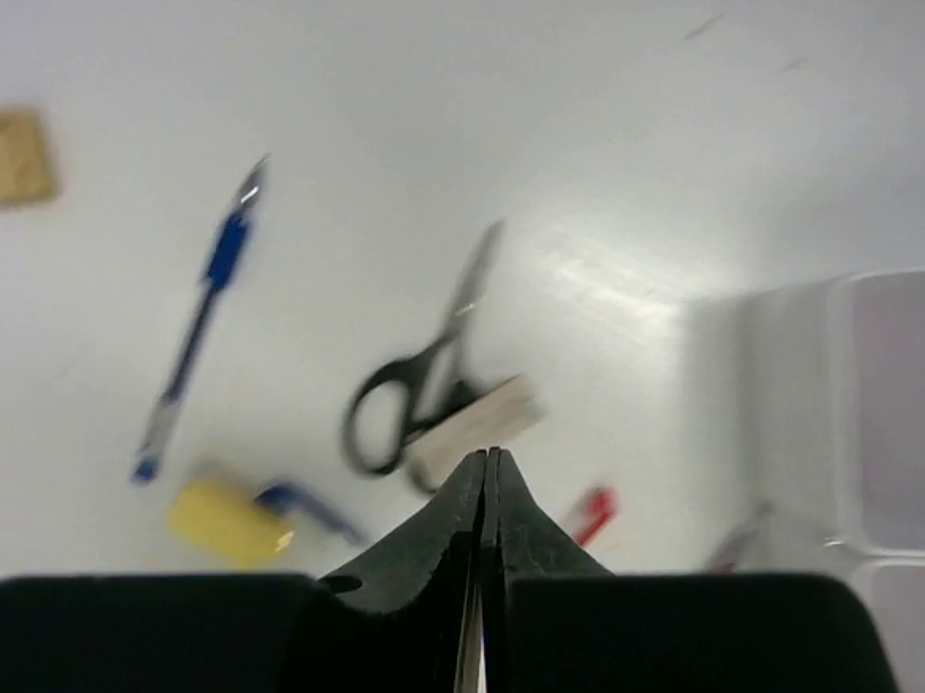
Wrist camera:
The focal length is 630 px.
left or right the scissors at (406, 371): left
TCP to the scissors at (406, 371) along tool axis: 9.1 cm
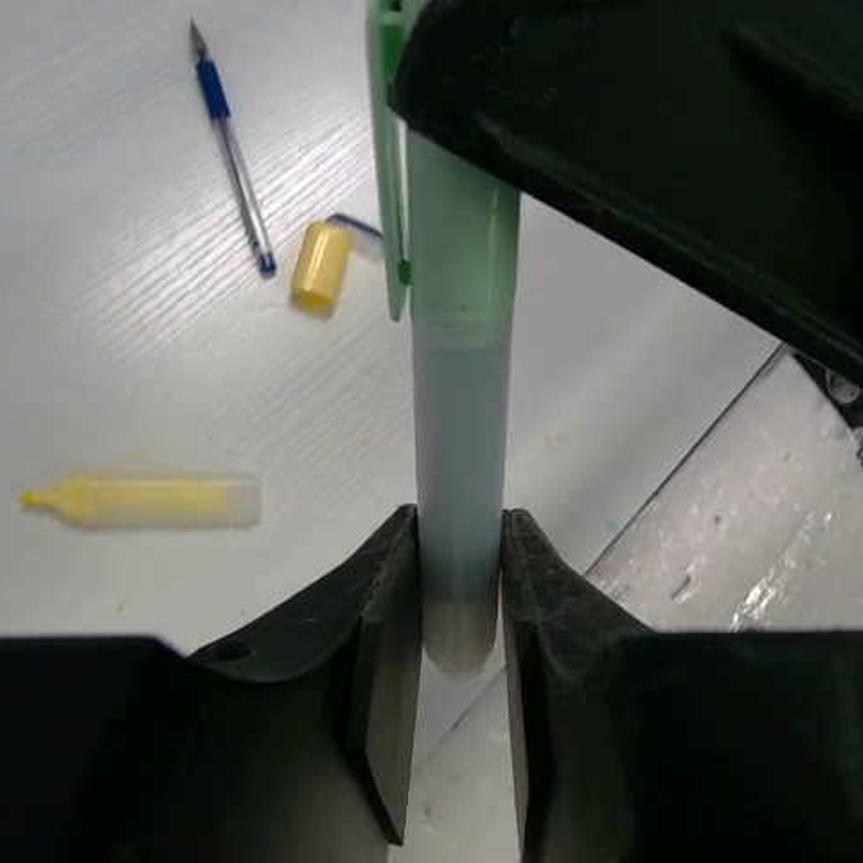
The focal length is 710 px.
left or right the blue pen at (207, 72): left
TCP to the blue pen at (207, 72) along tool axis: 29.2 cm
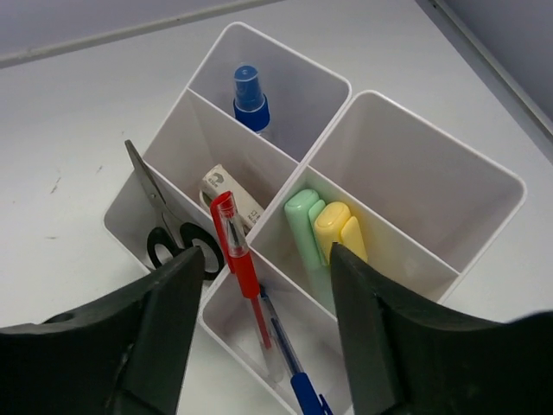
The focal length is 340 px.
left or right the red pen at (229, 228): left
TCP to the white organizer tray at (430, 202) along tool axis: 5.2 cm
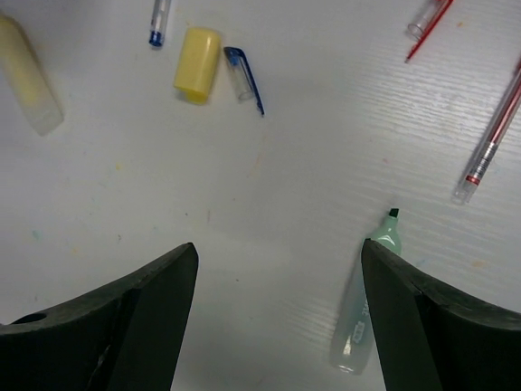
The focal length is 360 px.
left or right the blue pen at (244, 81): left
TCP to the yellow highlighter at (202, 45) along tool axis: 13.9 cm
